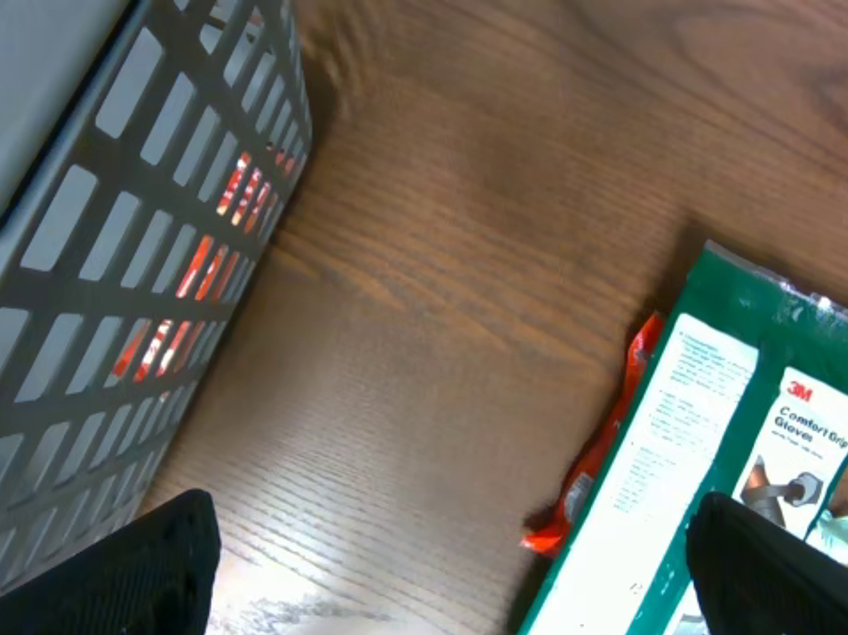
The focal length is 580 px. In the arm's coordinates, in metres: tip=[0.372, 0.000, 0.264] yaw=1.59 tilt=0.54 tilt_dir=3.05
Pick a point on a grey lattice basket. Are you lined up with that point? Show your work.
Grey lattice basket: pixel (48, 334)
Spot straight below the gripper: (417, 408)
Error right in the picture ≈ -0.104 m
Error up in the picture ≈ 0.033 m
Picture right, in the arm's axes = (cos(yaw), sin(yaw)) = (cos(1.59), sin(1.59)) = (-0.019, 1.000)
Picture up, in the arm's axes = (-sin(yaw), cos(yaw)) = (-1.000, -0.019)
Move = error right × picture right + error up × picture up = -0.104 × (-0.019, 1.000) + 0.033 × (-1.000, -0.019) = (-0.031, -0.105) m
New position = tip + move = (0.372, 0.000) + (-0.031, -0.105) = (0.341, -0.105) m
Distance to move = √((-0.031)² + (-0.105)²) = 0.109 m
Lined up (within 0.02 m)? 0.109 ≥ 0.02, so no
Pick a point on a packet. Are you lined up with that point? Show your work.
Packet: pixel (774, 369)
Spot straight below the gripper: (417, 408)
Error right in the picture ≈ 0.205 m
Error up in the picture ≈ 0.026 m
Picture right, in the arm's axes = (cos(yaw), sin(yaw)) = (cos(1.59), sin(1.59)) = (-0.019, 1.000)
Picture up, in the arm's axes = (-sin(yaw), cos(yaw)) = (-1.000, -0.019)
Move = error right × picture right + error up × picture up = 0.205 × (-0.019, 1.000) + 0.026 × (-1.000, -0.019) = (-0.030, 0.205) m
New position = tip + move = (0.372, 0.000) + (-0.030, 0.205) = (0.342, 0.205) m
Distance to move = √((-0.030)² + 0.205²) = 0.207 m
Lined up (within 0.02 m)? 0.207 ≥ 0.02, so no
